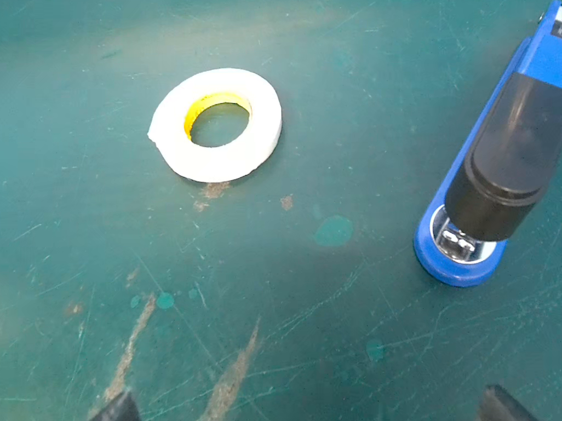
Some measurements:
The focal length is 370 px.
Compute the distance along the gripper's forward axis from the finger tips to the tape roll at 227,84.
16.4 cm
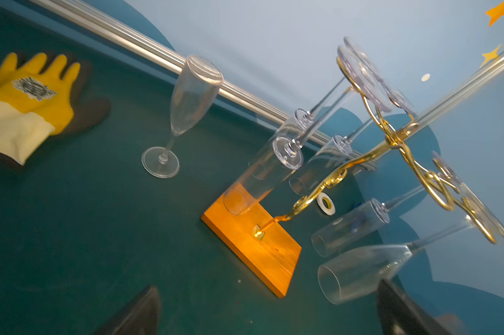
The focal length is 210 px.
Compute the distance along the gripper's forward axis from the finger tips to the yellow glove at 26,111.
24.4 cm
